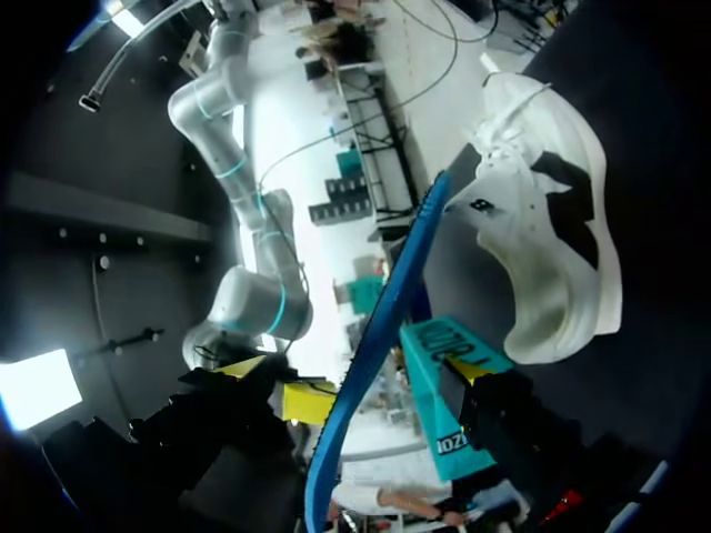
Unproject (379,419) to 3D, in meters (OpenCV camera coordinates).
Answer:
(0.364, 2.329, 3.195)

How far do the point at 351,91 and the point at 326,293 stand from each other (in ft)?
10.66

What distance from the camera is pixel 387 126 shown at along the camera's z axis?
305.3 cm

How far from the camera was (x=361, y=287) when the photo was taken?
289.0 cm

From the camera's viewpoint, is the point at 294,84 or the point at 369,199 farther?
the point at 294,84

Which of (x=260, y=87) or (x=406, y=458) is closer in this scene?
(x=406, y=458)

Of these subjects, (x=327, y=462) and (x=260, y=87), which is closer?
(x=327, y=462)

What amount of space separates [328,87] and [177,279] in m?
3.69

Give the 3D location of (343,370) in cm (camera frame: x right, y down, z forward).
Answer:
(-18.4, 144.0, 324.4)

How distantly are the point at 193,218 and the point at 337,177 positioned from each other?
7.151 ft

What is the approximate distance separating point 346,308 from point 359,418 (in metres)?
1.86

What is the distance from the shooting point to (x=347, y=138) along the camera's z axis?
9.222 feet

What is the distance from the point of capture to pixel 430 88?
1621 mm

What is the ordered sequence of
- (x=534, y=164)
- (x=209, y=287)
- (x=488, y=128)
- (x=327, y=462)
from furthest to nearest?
(x=209, y=287) > (x=488, y=128) > (x=534, y=164) > (x=327, y=462)

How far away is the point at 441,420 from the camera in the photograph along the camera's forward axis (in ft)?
1.08

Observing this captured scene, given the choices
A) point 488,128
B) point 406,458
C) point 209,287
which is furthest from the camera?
point 209,287

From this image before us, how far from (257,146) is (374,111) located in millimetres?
1946

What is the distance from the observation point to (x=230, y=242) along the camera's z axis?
3.05 meters

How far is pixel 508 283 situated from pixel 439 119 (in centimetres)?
207.5

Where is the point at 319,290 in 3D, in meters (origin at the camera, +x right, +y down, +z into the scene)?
(-0.507, 0.246, 3.189)

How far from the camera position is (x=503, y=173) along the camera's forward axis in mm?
150

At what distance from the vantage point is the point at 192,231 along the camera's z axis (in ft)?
7.92

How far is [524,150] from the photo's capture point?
0.452 ft
